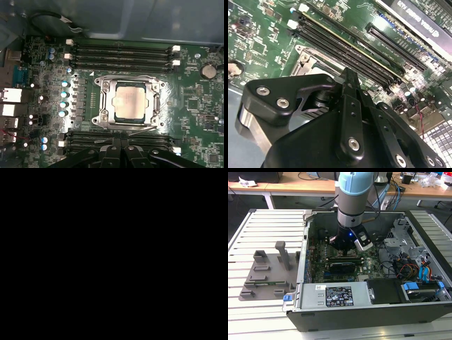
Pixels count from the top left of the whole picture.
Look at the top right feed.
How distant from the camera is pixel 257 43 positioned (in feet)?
0.586

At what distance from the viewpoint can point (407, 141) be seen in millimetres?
91

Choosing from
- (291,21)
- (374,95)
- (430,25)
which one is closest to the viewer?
(430,25)

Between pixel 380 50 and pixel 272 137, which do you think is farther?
pixel 380 50

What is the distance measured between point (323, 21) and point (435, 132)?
20.8cm

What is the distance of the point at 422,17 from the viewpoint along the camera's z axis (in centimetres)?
8.6

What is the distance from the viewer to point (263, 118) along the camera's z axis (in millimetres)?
67

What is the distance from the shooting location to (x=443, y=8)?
5.54 inches

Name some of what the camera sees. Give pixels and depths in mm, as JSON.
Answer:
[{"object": "motherboard", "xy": [260, 45], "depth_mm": 180}]

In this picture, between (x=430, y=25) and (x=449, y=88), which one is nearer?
(x=430, y=25)

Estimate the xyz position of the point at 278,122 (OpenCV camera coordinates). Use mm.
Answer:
(-30, 20, 68)

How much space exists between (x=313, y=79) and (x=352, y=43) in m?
0.088

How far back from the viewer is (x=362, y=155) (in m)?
0.060

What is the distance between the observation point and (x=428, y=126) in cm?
20.3

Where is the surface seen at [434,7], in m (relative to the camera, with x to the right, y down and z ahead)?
(0.098, -0.079, 0.142)

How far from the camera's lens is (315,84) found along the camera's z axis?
97 mm

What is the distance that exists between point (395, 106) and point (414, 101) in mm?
29

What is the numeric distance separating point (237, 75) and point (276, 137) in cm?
18.9
